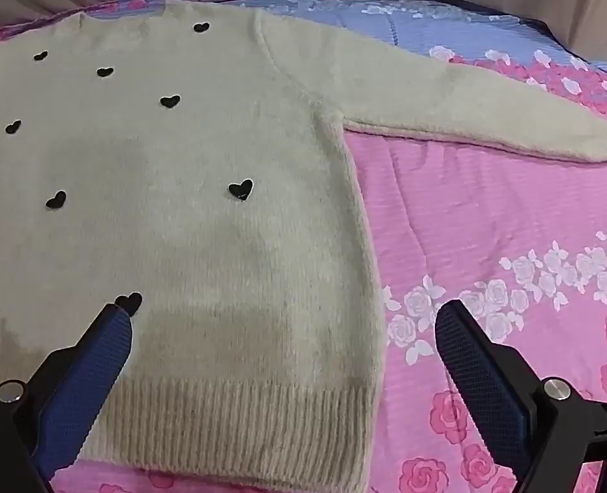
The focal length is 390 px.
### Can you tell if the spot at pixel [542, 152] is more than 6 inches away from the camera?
yes

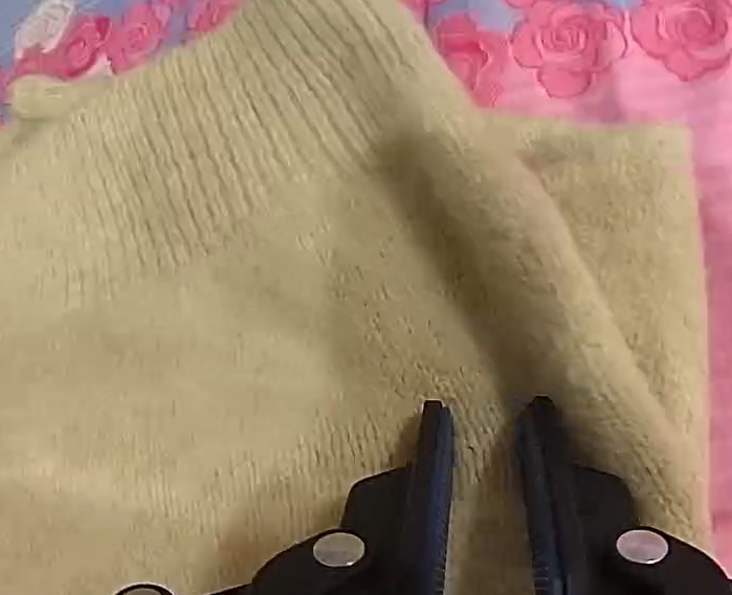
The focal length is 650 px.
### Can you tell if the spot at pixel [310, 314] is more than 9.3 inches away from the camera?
no

